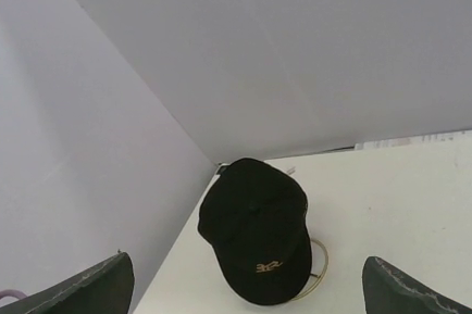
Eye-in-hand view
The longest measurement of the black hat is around 0.259 m.
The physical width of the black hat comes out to 0.170 m.
